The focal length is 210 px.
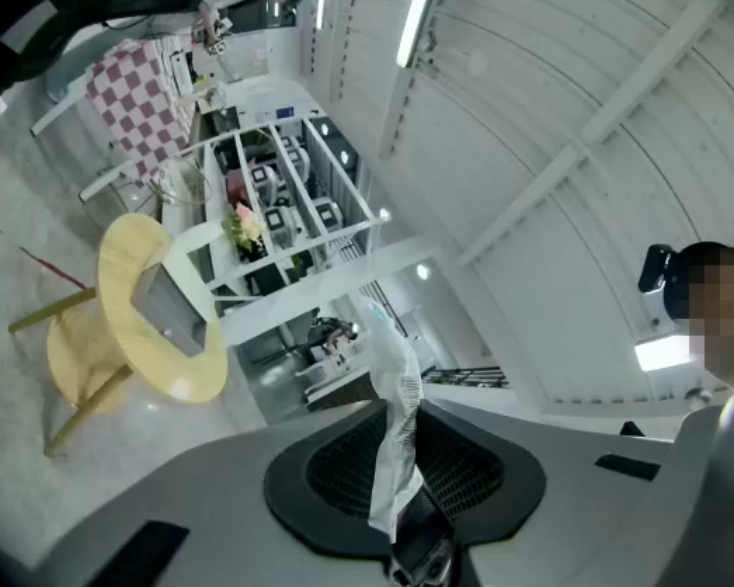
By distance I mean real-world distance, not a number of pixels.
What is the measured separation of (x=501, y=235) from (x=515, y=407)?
8.251 ft

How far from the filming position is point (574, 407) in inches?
57.44

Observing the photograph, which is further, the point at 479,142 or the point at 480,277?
the point at 480,277

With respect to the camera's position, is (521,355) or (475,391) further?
(475,391)

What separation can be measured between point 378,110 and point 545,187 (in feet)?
8.396

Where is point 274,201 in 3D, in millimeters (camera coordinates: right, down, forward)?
(-1006, -979, 2146)

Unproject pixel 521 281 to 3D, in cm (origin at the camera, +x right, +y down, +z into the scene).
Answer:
(148.7, -12.3, 175.6)

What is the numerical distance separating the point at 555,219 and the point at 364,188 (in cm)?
692.9

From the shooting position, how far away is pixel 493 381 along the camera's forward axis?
3.984 metres

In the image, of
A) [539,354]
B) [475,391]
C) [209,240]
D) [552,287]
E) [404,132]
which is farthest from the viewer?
[475,391]

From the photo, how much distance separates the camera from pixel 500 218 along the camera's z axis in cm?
152.6

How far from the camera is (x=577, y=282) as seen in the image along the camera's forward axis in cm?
123.3

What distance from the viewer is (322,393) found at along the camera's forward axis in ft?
11.296

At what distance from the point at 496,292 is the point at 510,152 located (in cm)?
143.1

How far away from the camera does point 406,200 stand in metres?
2.522

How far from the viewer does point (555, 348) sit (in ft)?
5.330

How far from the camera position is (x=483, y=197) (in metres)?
1.772

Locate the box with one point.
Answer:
(166, 308)
